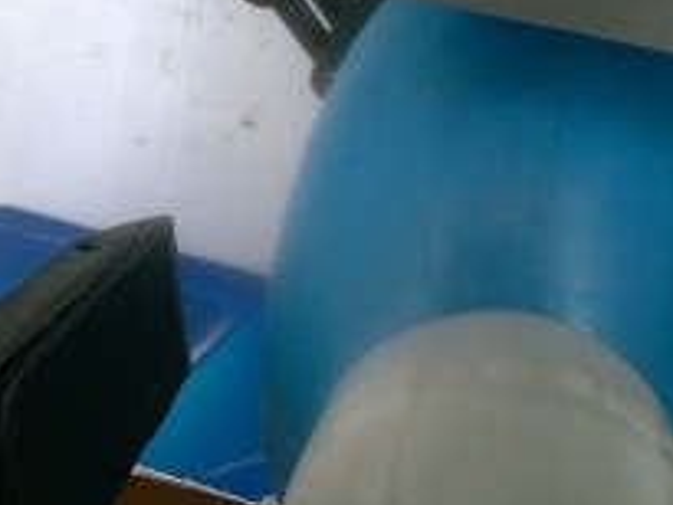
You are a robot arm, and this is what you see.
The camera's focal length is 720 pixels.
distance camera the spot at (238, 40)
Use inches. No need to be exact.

14 inches

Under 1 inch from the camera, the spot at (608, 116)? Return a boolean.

false

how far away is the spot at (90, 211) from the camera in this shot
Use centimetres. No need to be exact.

40 centimetres

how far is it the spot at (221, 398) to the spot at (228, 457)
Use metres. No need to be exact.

0.03 metres

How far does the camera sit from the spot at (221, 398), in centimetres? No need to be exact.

28 centimetres

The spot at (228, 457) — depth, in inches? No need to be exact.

10 inches

